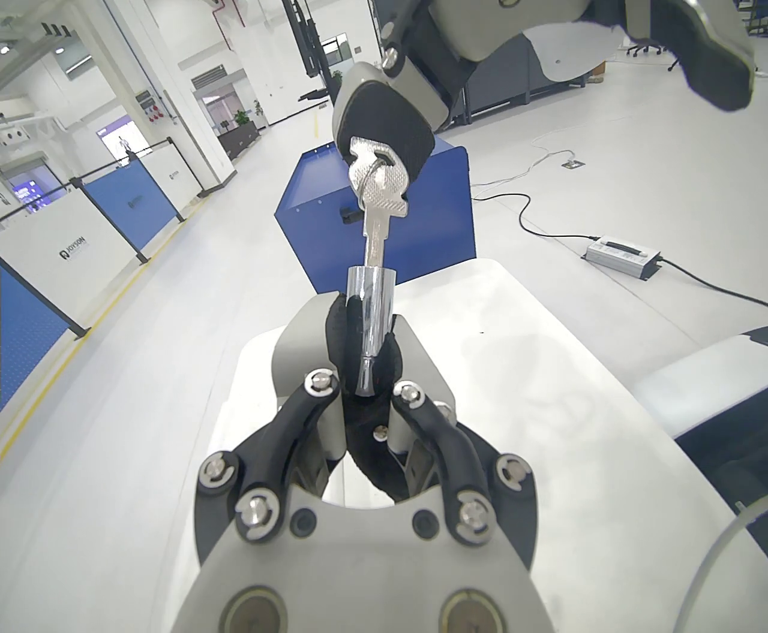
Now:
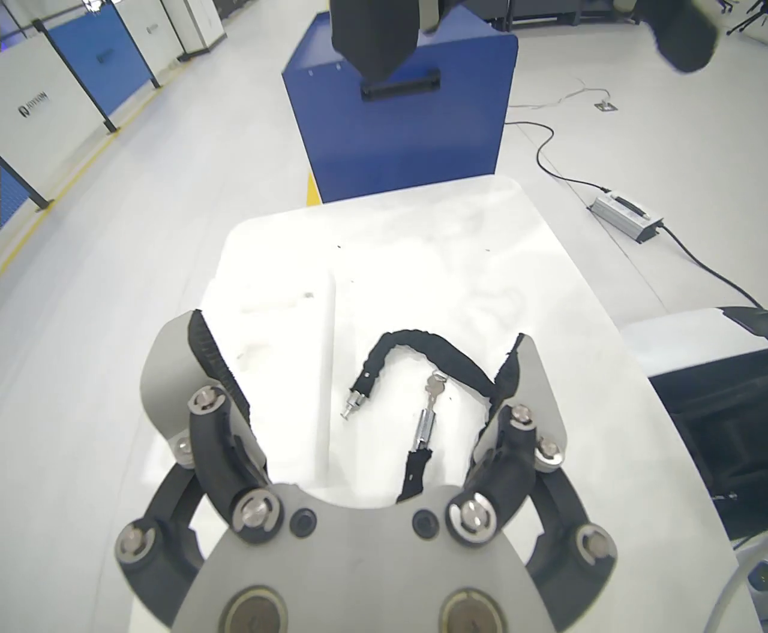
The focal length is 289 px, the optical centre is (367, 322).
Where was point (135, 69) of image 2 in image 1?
[161, 208]
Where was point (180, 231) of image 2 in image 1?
[205, 343]
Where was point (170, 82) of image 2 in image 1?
[192, 215]
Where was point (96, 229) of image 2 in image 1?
[129, 351]
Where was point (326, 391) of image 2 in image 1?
hidden
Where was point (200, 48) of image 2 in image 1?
[216, 184]
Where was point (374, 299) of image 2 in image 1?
hidden
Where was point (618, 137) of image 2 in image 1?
[592, 188]
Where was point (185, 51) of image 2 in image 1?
[203, 189]
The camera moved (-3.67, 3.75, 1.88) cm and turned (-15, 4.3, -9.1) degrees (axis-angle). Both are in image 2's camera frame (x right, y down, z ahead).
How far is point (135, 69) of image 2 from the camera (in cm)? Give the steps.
In image 1: (161, 208)
Lens distortion: too large to triangulate
Depth by eye ≈ 340.1 cm
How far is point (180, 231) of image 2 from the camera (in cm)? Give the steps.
In image 1: (205, 343)
Lens distortion: small
Without the rotation = (205, 343) rotated by (15, -4.3, 9.1) degrees = (175, 236)
Parallax in x = 175 − 180 = -5 px, too small to triangulate
Depth by eye ≈ 170.2 cm
